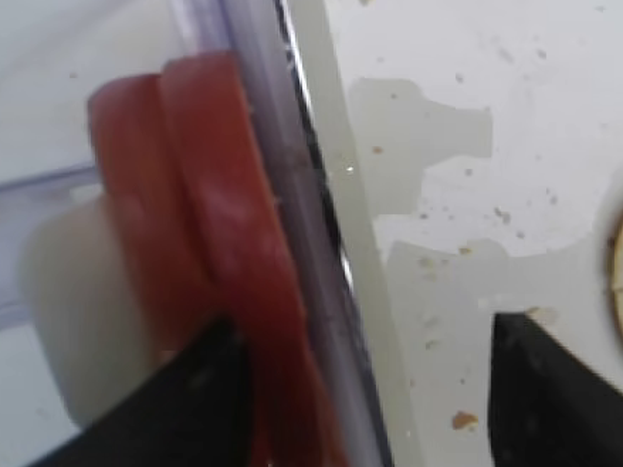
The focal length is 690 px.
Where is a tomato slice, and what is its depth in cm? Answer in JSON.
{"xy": [212, 134], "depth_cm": 10.9}
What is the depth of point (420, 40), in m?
0.159
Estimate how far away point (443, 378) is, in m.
0.187
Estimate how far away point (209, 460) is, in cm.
9.5
